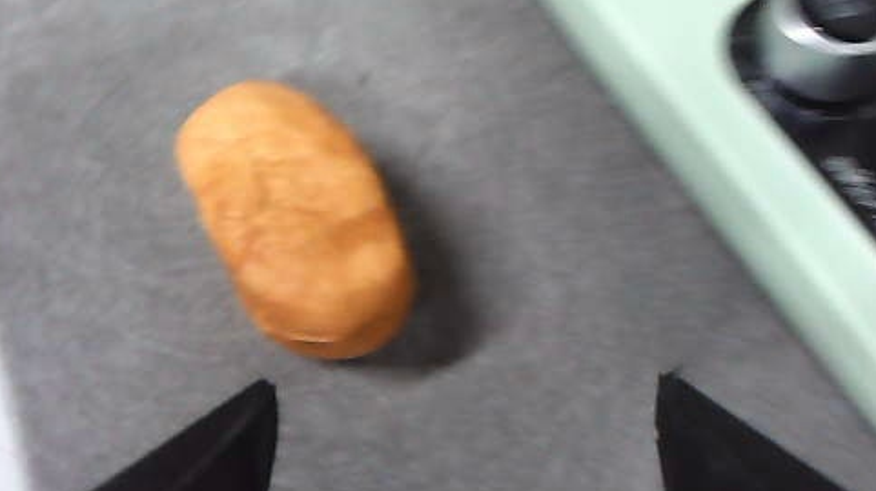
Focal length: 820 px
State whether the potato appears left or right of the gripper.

left

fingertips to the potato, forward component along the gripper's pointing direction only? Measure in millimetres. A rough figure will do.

about 103 millimeters

